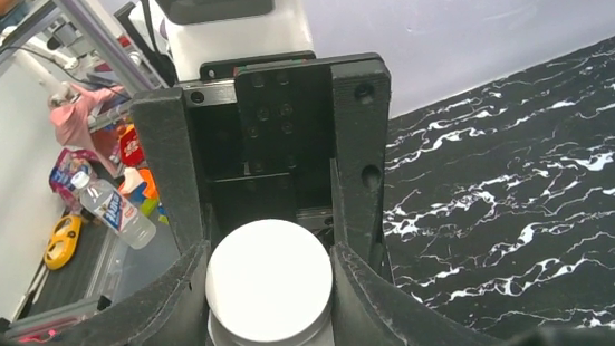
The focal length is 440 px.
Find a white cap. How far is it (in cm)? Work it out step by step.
Location: (269, 276)
Edges: (268, 220), (268, 342)
Apparent size = 342 − 220 = 122 px
True size ≈ 3.8 cm
Distance = focal length × true size ÷ apparent size = 440 × 3.8 ÷ 122 = 13.7 cm
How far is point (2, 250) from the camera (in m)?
2.29
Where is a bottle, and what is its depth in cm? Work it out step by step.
Location: (101, 198)
Edges: (74, 175), (149, 240)
Apparent size = √((149 − 74)² + (240 − 175)²) = 99 px
True size ≈ 19.6 cm
Distance = focal length × true size ÷ apparent size = 440 × 19.6 ÷ 99 = 87.1 cm
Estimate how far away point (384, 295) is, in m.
0.10
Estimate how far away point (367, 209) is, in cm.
17.5
